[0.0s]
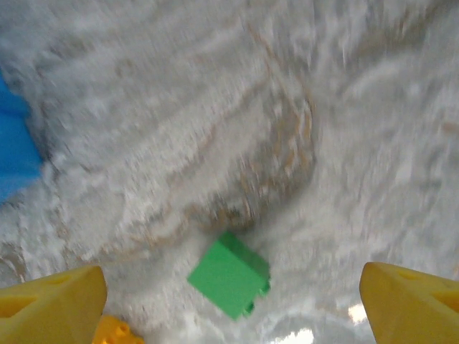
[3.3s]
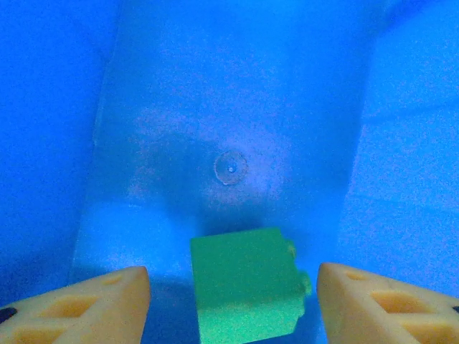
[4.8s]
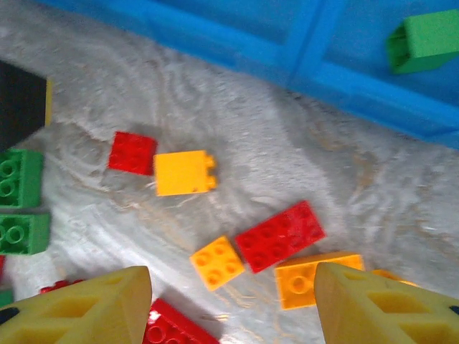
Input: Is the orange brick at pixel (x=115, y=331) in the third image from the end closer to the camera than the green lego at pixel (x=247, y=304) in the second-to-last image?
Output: No
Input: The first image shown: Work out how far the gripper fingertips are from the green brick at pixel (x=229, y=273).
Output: 7.5cm
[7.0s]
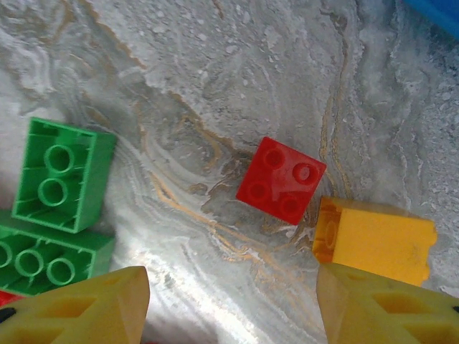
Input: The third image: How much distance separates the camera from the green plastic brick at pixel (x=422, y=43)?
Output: 20.2cm
